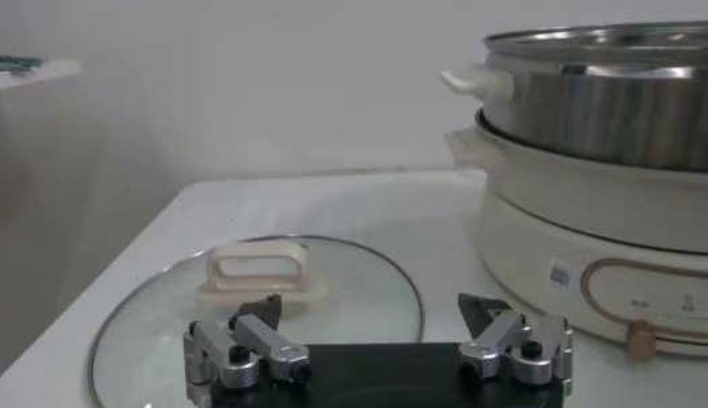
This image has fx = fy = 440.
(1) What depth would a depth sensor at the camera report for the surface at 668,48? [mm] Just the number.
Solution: 249
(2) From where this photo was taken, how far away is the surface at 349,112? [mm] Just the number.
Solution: 688
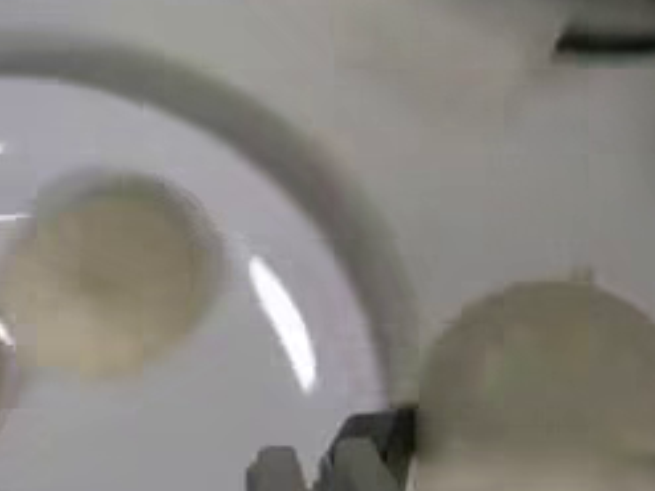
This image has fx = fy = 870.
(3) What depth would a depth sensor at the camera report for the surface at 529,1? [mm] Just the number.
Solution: 229
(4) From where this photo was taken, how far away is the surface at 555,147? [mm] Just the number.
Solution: 436
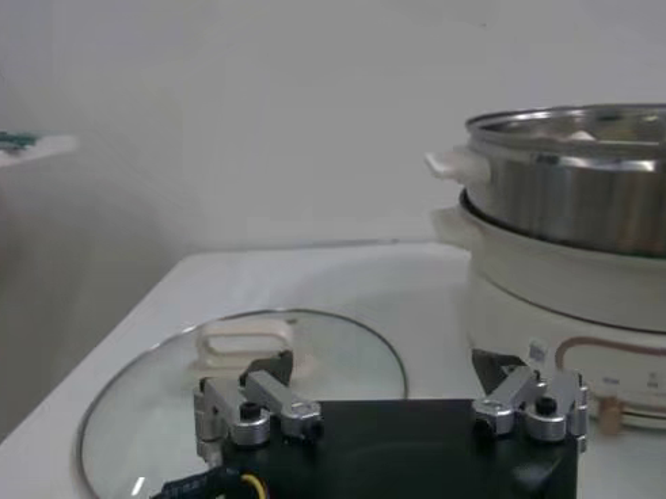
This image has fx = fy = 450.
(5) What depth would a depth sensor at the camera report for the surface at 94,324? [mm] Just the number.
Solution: 827
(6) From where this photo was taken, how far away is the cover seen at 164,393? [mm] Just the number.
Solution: 419
